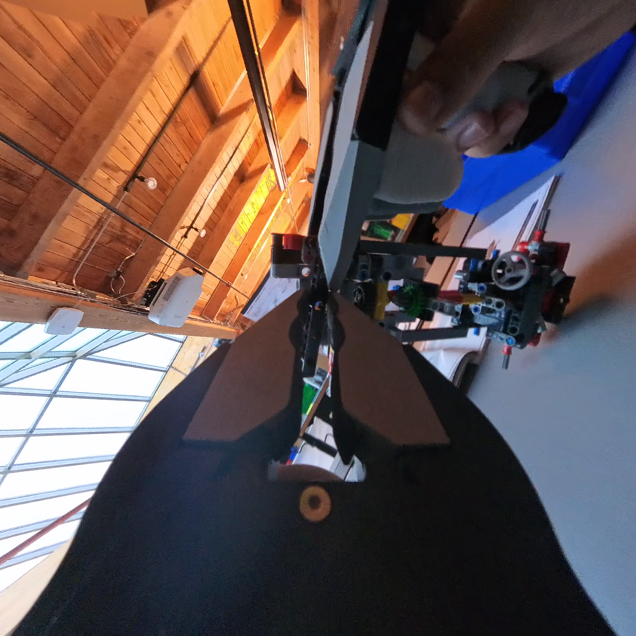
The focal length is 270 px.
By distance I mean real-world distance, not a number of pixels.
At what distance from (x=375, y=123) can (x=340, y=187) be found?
25 mm

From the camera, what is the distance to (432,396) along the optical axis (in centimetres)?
7.6

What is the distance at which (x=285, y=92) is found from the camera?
15.421 feet

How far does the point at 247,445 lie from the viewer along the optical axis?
6.4cm

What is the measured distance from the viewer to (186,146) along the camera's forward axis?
10.925ft

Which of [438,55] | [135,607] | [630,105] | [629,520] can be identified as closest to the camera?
[135,607]

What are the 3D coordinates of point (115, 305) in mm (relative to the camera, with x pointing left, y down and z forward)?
(2135, -128, 2817)

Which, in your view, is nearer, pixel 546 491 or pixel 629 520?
pixel 629 520

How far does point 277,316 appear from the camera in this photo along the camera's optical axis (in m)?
0.109

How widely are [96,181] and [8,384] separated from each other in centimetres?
464.8

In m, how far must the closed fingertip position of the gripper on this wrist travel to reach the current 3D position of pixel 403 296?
0.059

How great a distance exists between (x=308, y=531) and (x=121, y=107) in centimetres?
323.1

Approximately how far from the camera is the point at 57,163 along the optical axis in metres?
2.156

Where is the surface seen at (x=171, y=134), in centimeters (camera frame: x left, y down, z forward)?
(167.3, -208.8, 303.9)

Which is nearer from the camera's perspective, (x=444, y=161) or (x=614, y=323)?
(x=444, y=161)

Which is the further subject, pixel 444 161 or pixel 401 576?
pixel 444 161

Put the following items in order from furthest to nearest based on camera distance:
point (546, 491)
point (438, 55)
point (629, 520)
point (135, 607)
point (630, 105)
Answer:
point (630, 105) → point (546, 491) → point (629, 520) → point (438, 55) → point (135, 607)

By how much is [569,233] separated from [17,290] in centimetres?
292.0

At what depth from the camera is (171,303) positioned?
3061 mm

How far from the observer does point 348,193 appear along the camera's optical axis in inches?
4.39

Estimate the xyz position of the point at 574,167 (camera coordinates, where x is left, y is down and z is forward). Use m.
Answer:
(-0.309, -0.181, 0.321)

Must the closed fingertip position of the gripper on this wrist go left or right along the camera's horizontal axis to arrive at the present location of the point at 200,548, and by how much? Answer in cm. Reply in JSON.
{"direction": "left", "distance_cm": 1.9}

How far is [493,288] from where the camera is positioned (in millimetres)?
191

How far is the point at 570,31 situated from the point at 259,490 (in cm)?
19.4

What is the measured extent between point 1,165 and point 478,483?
3.188 meters

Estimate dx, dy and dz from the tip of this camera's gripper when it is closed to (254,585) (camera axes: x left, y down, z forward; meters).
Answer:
(0.009, 0.056, -0.112)

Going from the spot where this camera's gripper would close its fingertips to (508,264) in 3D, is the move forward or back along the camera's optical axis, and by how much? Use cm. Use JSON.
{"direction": "forward", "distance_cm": 2.1}
